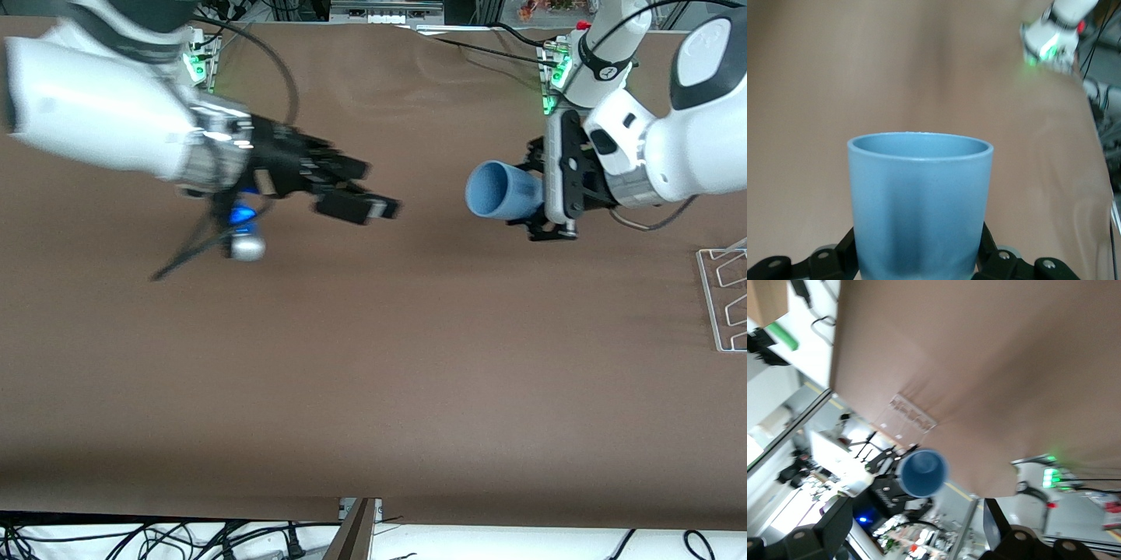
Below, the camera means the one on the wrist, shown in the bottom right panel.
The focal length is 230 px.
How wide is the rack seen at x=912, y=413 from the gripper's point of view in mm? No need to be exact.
Something like 254 mm.
